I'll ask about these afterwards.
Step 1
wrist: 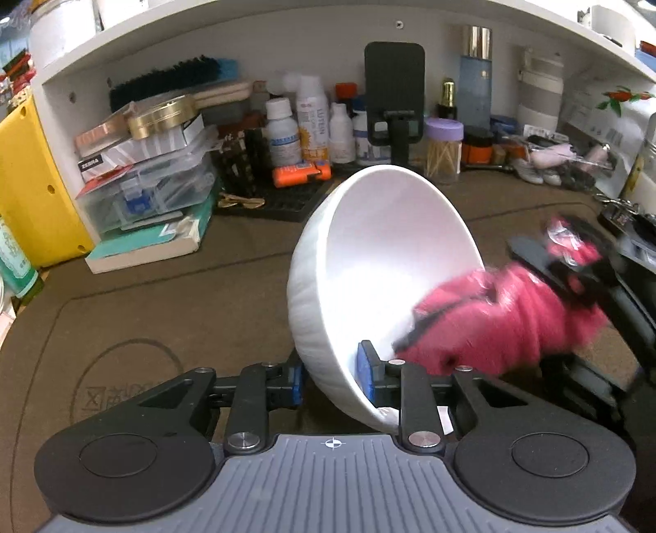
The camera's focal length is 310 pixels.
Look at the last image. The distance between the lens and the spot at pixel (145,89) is 0.29 meters.
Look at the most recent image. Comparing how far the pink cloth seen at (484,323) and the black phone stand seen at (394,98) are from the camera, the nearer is the pink cloth.
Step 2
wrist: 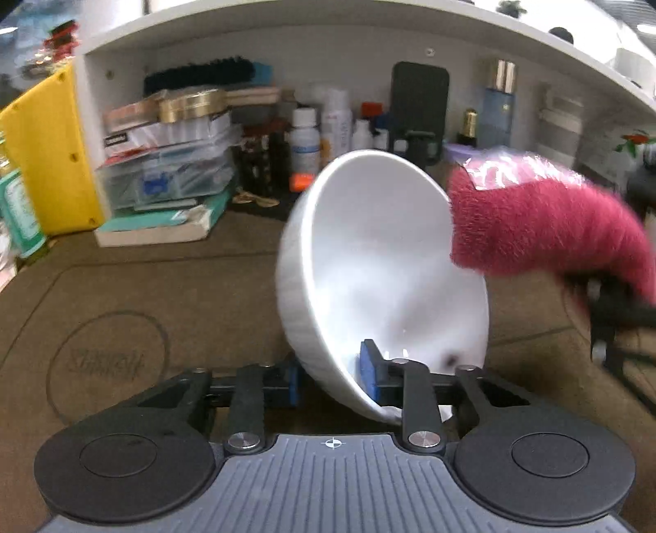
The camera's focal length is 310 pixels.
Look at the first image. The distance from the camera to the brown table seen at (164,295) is 0.23 meters.
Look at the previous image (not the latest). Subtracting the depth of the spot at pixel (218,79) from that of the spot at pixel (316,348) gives -0.22 meters.
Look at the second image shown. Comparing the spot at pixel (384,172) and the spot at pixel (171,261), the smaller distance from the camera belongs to the spot at pixel (384,172).
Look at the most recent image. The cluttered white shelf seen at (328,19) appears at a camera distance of 0.29 meters.
